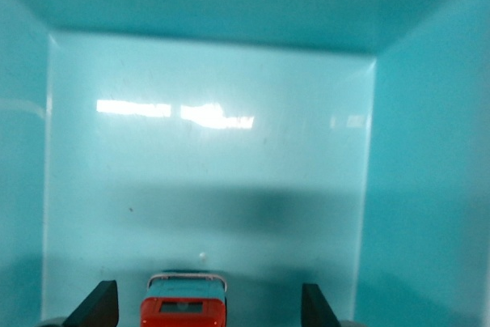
[request] In the wrist view, how should the gripper be shifted to sit in line with the rectangular turquoise-blue plastic box near (275,135)?
[reply] Right 4.0 centimetres, up 8.2 centimetres
[request] How far forward, along the gripper's axis, is the rectangular turquoise-blue plastic box near (275,135) from the tips of the jaws?
[reply] Approx. 6.2 centimetres
